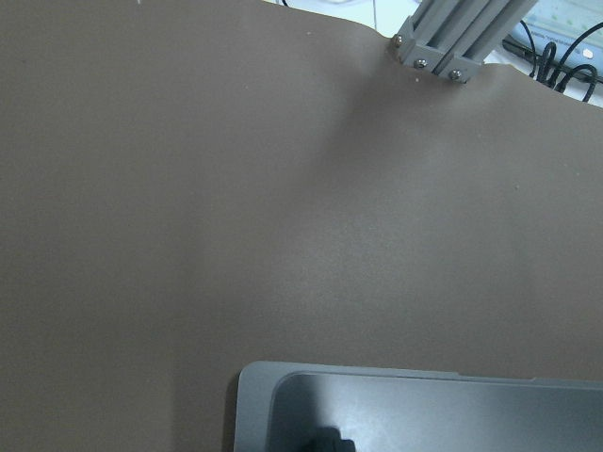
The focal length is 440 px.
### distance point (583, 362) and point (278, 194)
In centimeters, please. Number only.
23.5

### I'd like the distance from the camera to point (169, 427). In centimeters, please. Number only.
20.3

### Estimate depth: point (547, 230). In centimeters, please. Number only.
33.5

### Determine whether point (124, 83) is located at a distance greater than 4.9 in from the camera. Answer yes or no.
yes

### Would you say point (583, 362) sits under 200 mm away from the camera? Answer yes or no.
no

